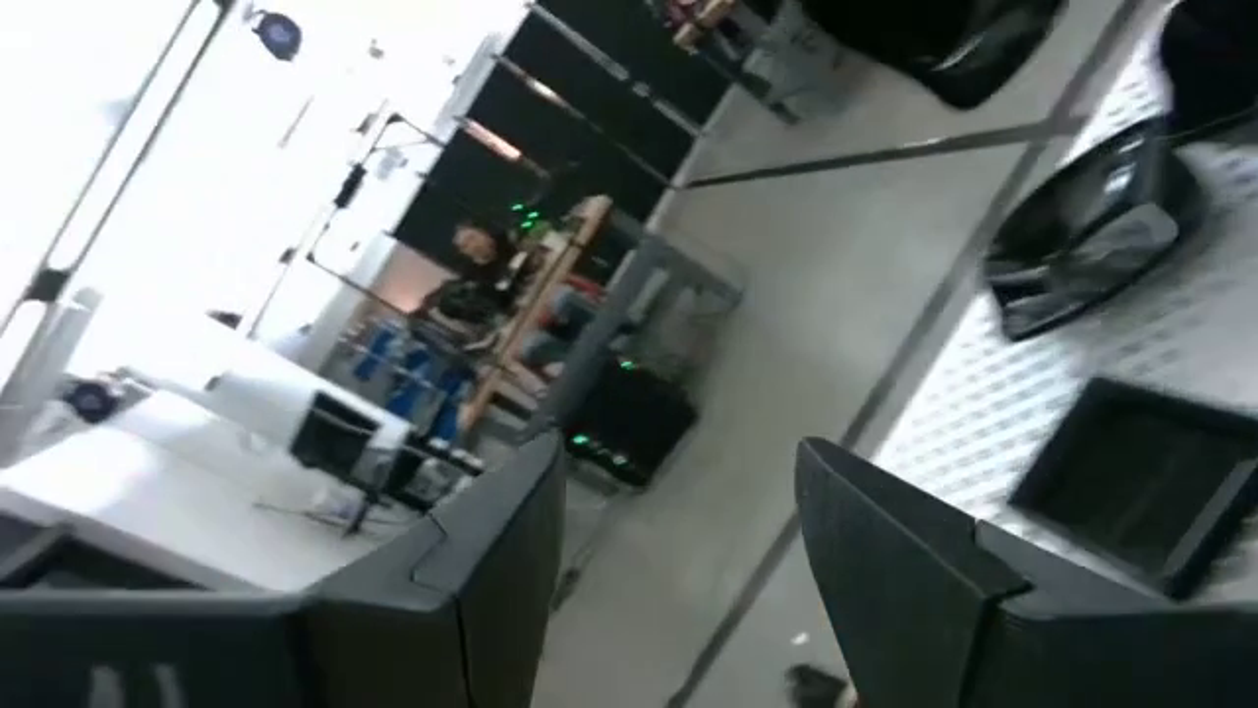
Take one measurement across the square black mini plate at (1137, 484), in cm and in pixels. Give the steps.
Real size ≈ 5.7 cm
Edges: (1101, 554), (1190, 401)
Size in the image = sqrt((1190 - 1101)^2 + (554 - 401)^2) = 177 px
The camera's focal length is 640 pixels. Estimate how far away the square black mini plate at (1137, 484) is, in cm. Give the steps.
Distance = focal length * real size / size in the image = 640 * 5.7 / 177 = 20.6 cm
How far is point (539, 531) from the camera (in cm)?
8.5
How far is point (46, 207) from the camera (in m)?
2.206
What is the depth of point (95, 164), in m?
2.278
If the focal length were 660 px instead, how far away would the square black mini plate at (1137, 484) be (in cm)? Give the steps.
Distance = focal length * real size / size in the image = 660 * 5.7 / 177 = 21.3 cm
